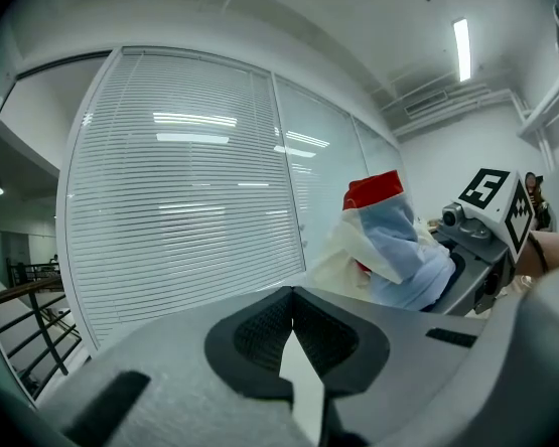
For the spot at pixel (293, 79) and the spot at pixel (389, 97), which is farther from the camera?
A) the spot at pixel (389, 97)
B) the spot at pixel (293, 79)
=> A)
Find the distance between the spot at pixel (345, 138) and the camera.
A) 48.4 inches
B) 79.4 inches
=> A)
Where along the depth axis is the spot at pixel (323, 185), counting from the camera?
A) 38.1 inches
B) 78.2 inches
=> A)
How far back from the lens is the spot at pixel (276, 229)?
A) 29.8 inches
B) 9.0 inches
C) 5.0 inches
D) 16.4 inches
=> A)
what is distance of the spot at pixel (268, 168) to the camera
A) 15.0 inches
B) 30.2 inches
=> B)
